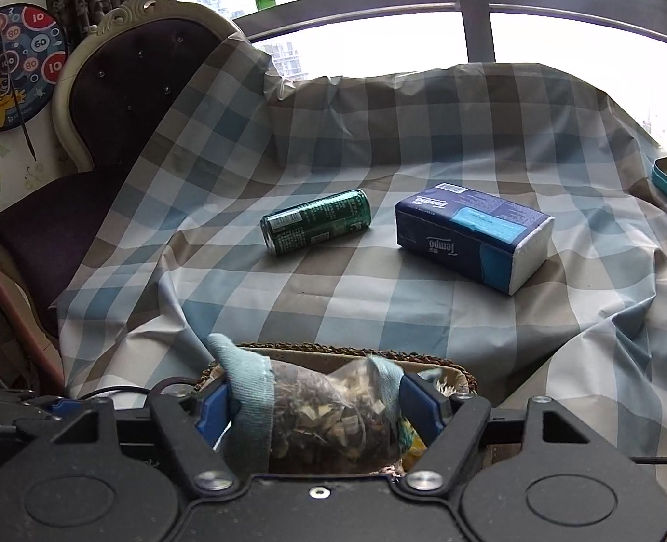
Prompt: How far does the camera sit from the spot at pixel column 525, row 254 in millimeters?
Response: 309

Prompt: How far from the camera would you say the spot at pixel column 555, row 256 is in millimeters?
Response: 352

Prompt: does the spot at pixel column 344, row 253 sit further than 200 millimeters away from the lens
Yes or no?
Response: Yes

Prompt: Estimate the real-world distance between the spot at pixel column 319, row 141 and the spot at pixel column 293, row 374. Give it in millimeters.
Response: 680

